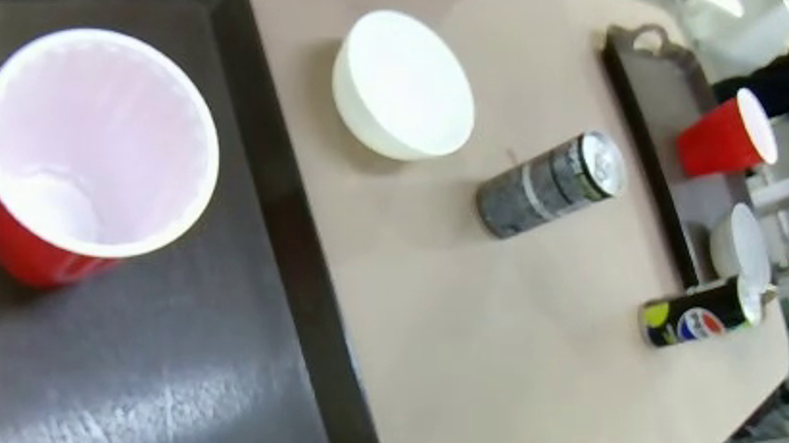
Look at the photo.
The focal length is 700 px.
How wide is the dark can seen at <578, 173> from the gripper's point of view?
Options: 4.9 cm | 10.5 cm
4.9 cm
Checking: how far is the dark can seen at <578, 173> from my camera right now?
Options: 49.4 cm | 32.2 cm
49.4 cm
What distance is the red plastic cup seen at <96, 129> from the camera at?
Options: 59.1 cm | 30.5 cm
30.5 cm
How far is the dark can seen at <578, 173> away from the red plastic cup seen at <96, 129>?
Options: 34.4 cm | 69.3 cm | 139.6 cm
34.4 cm
